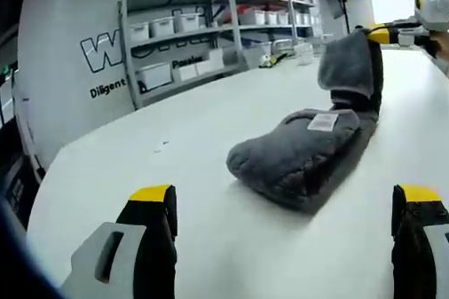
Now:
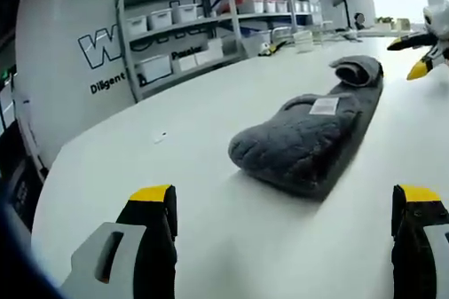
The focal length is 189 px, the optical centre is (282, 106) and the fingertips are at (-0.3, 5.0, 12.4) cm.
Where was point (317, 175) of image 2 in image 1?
[306, 190]
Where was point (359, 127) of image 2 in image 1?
[358, 144]
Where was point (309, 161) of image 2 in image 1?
[299, 176]
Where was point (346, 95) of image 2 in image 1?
[346, 112]
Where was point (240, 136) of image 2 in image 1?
[238, 147]
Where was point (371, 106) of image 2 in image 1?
[372, 124]
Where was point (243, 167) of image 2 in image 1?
[240, 177]
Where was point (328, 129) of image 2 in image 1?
[323, 146]
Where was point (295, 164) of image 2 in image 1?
[284, 178]
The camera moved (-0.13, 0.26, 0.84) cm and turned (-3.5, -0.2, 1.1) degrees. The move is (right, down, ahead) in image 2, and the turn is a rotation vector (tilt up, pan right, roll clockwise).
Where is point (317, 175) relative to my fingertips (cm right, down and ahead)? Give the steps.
Same point in image 1: (306, 190)
Lens distortion: small
With the camera's turn undone = (306, 190) rotated by (3.5, 0.2, -1.1) degrees = (308, 176)
Parallax in x = 308 - 317 = -9 px, too small to triangulate
Estimated depth ≈ 15.2 cm
Right of the camera ≈ 2.9 cm
Down from the camera ≈ 5.9 cm
From the fingertips = (right, down, depth) - fingertips = (2.9, 5.9, 15.2) - (-0.3, 5.0, 12.4) = (3.2, 0.9, 2.8) cm
Would closing now pinch that exact spot? no
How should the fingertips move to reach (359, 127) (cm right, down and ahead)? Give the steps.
Same point in image 1: (358, 144)
Lens distortion: small
With the camera's turn undone = (358, 144) rotated by (3.5, 0.2, -1.1) degrees = (359, 131)
Parallax in y = 131 - 127 = 4 px, too small to triangulate
Estimated depth ≈ 22.6 cm
Right of the camera ≈ 9.8 cm
Down from the camera ≈ 2.7 cm
From the fingertips = (right, down, depth) - fingertips = (9.8, 2.7, 22.6) - (-0.3, 5.0, 12.4) = (10.1, -2.3, 10.2) cm
Would closing now pinch that exact spot? no
